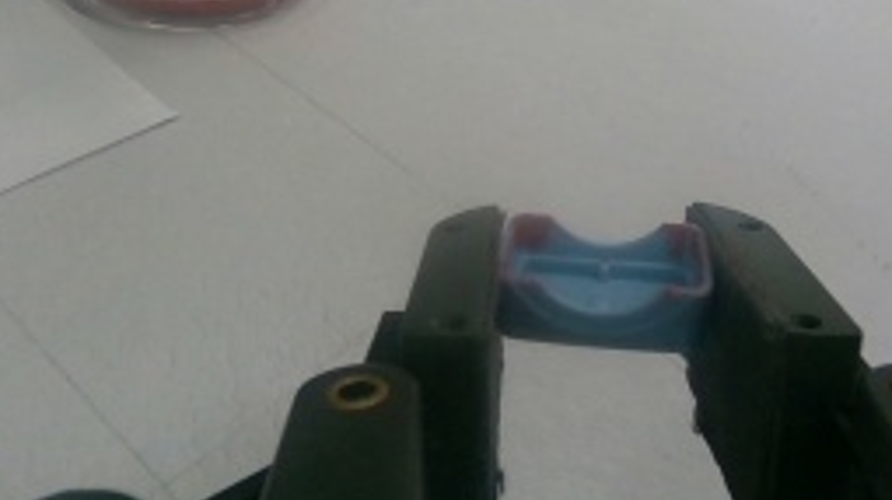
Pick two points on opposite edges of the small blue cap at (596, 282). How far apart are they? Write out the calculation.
Physical size ≈ 2.2 cm
Edge pixels: (502, 276), (708, 290)
Apparent size = √((708 - 502)² + (290 - 276)²) = 206 px
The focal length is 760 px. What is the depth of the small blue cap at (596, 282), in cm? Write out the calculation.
Depth = focal length × physical size / apparent size = 760 × 2.2 / 206 = 8.1 cm
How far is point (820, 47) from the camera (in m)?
0.282
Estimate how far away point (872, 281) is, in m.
0.203
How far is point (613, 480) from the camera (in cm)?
15.2
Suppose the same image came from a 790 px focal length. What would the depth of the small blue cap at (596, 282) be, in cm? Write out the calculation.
Depth = focal length × physical size / apparent size = 790 × 2.2 / 206 = 8.4 cm
